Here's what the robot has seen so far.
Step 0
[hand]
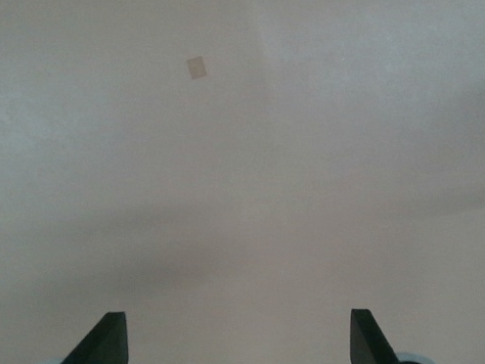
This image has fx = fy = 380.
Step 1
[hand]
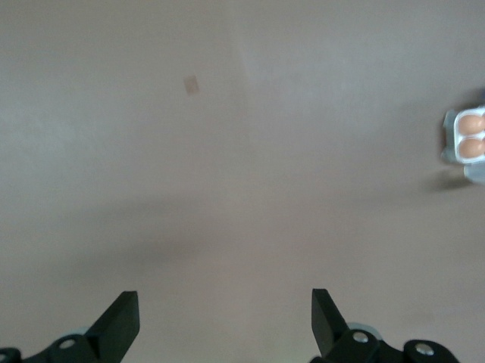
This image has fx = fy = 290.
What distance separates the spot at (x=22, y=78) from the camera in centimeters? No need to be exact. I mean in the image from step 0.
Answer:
The spot at (x=22, y=78) sits about 57 cm away.
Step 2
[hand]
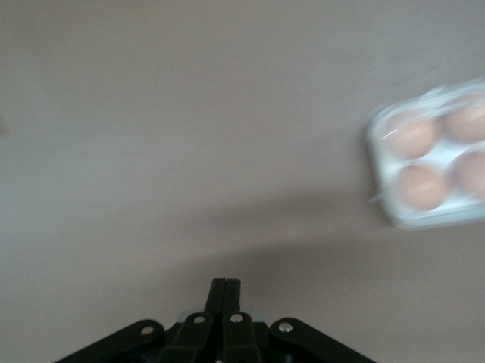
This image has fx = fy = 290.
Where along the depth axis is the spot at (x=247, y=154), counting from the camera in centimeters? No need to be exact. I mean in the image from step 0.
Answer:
58 cm or so.
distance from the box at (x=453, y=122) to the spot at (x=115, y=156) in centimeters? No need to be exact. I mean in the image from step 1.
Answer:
Best guess: 64 cm.
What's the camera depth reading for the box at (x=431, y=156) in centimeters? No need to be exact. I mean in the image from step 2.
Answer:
Its depth is about 23 cm.
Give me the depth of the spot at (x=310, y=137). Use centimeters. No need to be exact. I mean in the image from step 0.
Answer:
It's roughly 57 cm from the lens.
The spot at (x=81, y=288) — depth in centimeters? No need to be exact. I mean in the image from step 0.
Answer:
I'd say 62 cm.
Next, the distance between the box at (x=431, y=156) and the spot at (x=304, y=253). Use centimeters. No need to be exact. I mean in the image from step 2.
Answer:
That's roughly 15 cm.
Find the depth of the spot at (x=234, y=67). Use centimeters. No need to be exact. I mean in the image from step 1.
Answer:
That's 54 cm.
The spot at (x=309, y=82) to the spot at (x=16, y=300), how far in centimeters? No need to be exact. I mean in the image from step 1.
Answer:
Somewhere around 74 cm.
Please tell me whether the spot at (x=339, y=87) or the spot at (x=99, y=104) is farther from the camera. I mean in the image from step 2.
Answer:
Probably the spot at (x=99, y=104).
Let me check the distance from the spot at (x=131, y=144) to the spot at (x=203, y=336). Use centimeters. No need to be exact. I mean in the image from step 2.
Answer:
approx 30 cm
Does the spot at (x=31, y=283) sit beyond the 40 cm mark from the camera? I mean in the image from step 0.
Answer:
Yes
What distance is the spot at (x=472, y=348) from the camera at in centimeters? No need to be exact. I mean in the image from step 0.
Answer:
That's 62 cm.
